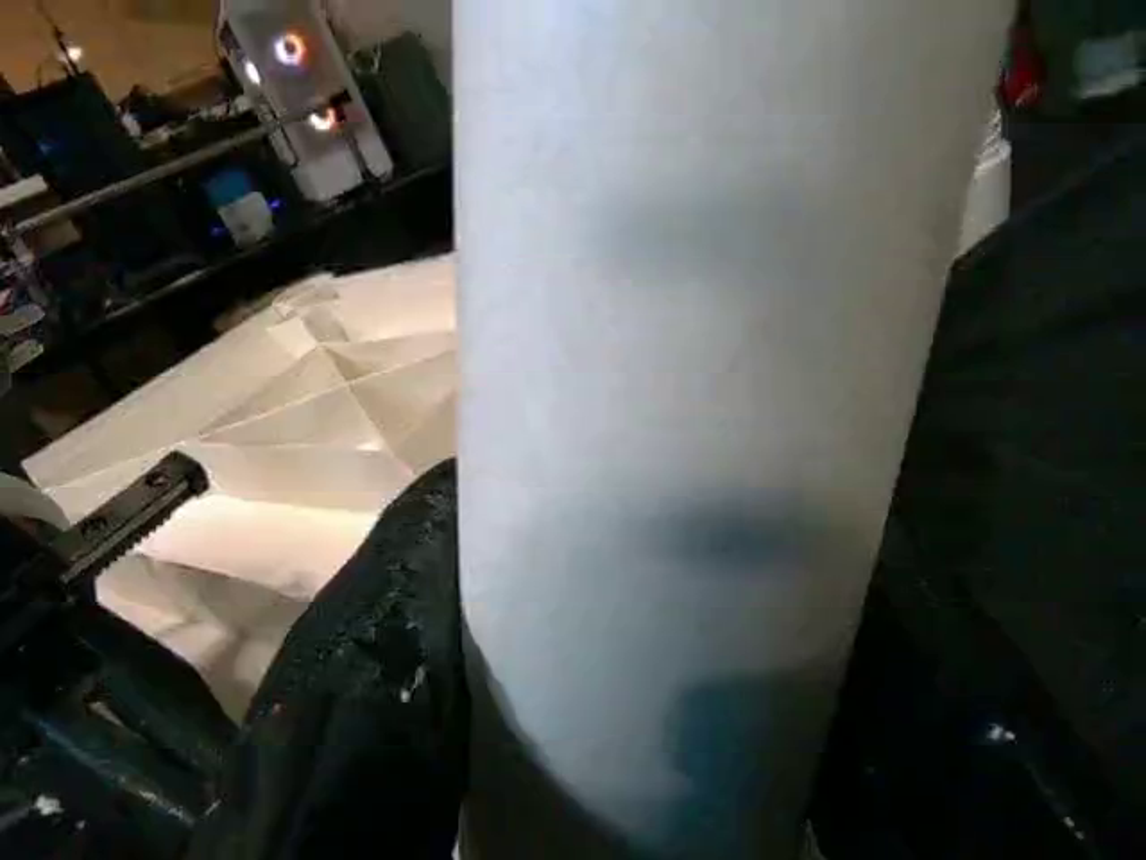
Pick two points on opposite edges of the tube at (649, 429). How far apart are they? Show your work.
Physical span ≈ 3.9 cm
Endpoints: (461, 429), (906, 429)
Apparent span = 906 − 461 = 445 px
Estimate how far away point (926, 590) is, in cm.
7.1
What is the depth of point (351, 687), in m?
0.06
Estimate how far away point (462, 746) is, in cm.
7.2
